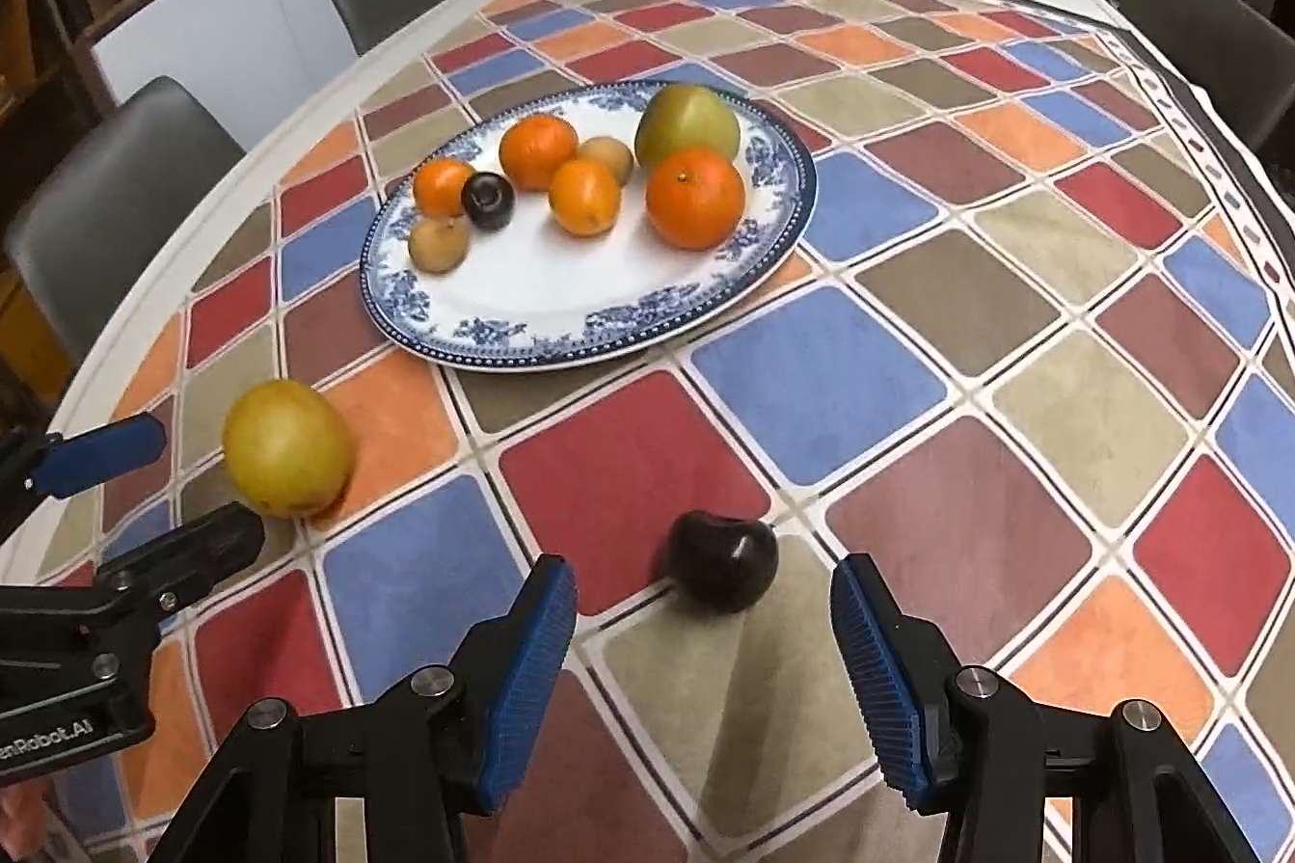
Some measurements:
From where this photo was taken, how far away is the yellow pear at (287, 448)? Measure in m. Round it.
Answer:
0.16 metres
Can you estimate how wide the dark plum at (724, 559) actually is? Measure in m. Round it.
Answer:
0.03 metres
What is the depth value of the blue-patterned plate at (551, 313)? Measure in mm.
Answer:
221 millimetres
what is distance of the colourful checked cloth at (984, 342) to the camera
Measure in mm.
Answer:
207 millimetres
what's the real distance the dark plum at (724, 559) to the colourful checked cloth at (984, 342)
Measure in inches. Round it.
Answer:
5 inches
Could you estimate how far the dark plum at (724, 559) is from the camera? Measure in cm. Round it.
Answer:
15 centimetres
